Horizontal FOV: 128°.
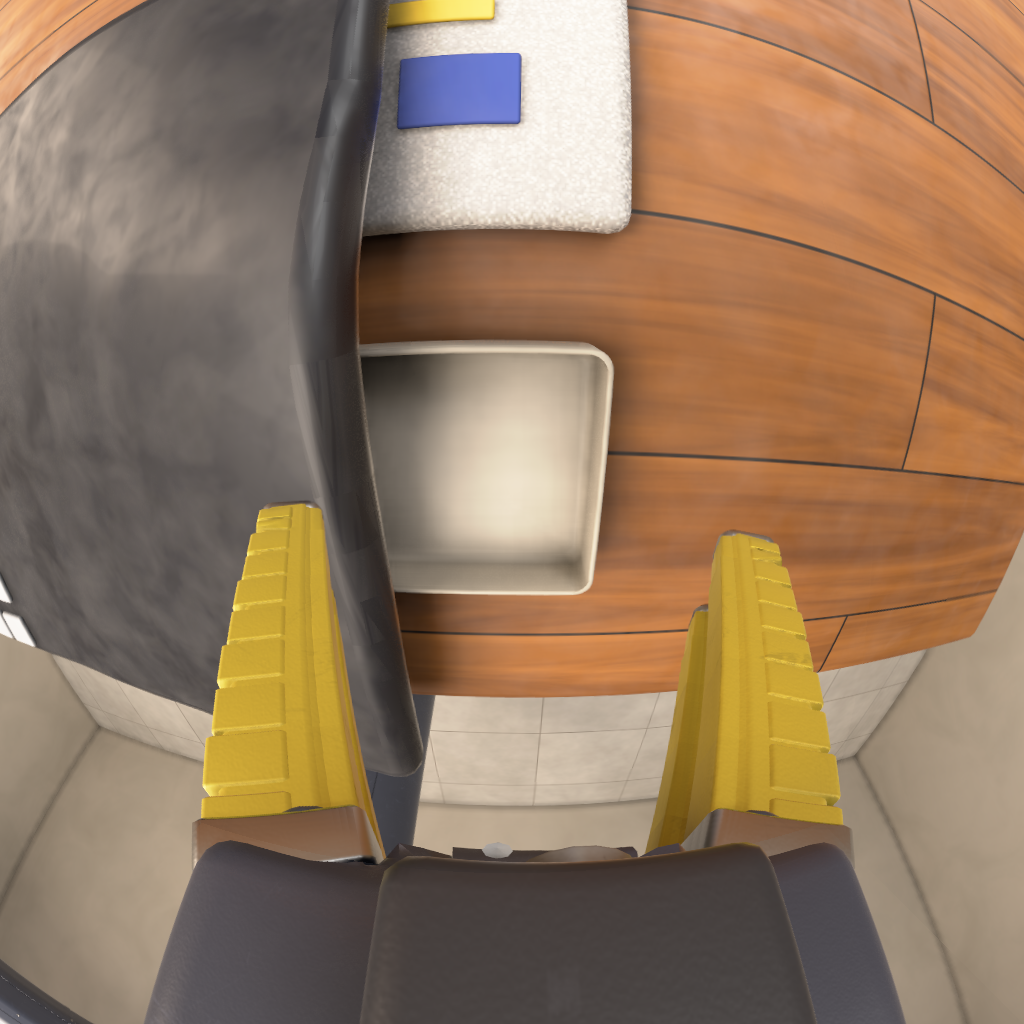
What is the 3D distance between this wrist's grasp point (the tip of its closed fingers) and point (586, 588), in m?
0.11

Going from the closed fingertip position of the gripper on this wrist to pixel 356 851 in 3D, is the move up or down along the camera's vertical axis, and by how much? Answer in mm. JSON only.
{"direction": "down", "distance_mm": 22}

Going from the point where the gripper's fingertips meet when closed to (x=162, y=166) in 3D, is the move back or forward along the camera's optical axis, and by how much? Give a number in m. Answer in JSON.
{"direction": "back", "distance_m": 0.029}

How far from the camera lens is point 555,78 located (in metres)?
0.14

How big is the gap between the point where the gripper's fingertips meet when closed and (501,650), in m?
0.18

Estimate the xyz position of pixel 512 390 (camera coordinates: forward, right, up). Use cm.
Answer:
(22.8, 0.0, 6.2)

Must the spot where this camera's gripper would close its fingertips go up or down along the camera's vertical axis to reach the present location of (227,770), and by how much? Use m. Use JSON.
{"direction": "down", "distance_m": 0.018}

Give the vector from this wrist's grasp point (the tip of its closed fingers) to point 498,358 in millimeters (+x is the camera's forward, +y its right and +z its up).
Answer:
(75, -9, 96)

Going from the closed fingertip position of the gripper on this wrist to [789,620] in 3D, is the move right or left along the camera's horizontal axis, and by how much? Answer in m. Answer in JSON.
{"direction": "right", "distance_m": 0.063}

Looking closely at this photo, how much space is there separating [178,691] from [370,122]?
399 millimetres

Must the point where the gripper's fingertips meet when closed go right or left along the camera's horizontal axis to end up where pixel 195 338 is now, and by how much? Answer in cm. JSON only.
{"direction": "left", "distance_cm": 12.7}

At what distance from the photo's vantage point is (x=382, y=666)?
221 millimetres

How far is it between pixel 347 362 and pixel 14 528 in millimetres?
388

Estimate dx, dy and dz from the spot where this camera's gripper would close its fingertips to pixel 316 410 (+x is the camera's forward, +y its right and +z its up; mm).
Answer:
(5, -72, 56)

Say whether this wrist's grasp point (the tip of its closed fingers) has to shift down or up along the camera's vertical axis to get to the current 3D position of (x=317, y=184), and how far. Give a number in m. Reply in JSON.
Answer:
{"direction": "up", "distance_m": 0.135}

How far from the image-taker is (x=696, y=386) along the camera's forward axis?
0.750 feet

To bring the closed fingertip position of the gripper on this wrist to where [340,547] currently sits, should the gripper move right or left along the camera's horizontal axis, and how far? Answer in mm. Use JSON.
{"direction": "left", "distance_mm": 74}

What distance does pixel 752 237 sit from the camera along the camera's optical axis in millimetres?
189

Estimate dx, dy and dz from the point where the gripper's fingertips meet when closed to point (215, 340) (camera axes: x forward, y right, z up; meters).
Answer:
(-0.004, -0.115, 0.085)

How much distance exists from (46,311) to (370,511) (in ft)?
0.74
